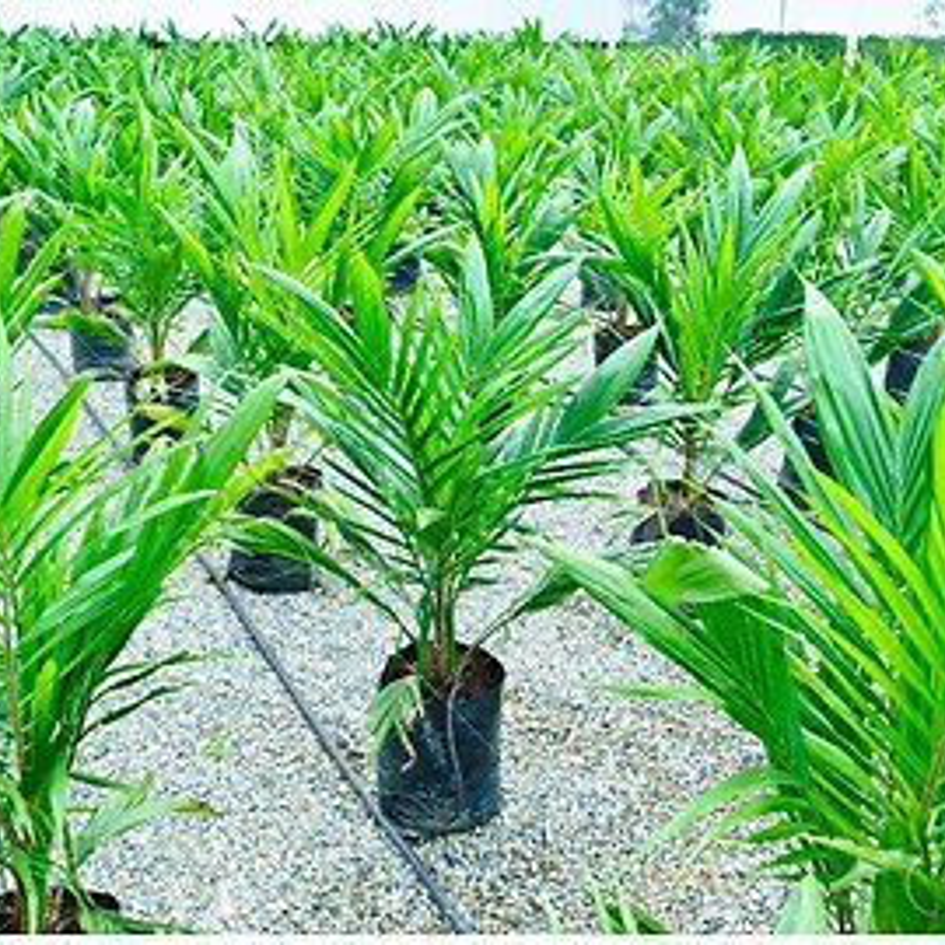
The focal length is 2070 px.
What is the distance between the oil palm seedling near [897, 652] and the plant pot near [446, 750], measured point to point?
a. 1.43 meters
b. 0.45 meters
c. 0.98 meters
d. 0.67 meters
a
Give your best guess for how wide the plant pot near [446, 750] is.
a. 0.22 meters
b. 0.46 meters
a
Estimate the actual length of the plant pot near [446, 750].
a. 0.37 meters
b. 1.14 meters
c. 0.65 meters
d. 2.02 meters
a
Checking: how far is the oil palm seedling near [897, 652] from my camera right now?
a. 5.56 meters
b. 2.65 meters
b
